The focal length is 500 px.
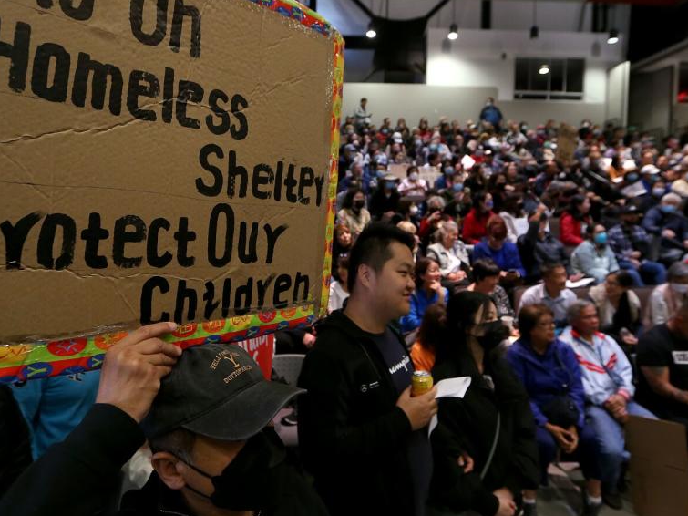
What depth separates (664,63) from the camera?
20268 millimetres

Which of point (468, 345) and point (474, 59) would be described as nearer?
point (468, 345)

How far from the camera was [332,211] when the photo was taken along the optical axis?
132 cm

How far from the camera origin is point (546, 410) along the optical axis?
357 centimetres

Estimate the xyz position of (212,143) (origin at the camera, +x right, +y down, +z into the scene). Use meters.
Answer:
(-0.27, -0.24, 1.02)

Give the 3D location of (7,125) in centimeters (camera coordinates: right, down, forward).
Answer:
(-53, -21, 76)

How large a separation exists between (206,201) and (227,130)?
16cm

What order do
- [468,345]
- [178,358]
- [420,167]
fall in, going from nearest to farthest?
1. [178,358]
2. [468,345]
3. [420,167]

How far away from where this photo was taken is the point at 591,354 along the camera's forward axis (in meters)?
3.90

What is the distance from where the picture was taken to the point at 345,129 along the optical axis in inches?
637

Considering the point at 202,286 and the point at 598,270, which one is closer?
the point at 202,286

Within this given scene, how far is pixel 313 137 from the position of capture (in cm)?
124

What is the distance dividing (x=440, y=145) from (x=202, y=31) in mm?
15019

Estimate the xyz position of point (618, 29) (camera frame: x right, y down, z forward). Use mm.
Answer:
(11332, -9473, 21038)

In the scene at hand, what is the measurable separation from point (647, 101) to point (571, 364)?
22047 millimetres

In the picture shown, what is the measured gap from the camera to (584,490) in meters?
3.58

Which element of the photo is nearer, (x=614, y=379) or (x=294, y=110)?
(x=294, y=110)

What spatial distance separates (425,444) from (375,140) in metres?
14.6

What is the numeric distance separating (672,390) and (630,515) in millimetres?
956

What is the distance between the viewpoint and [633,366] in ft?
14.5

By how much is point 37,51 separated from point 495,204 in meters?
8.63

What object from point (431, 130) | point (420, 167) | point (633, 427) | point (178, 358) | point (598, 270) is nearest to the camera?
point (178, 358)

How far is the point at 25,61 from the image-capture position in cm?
77
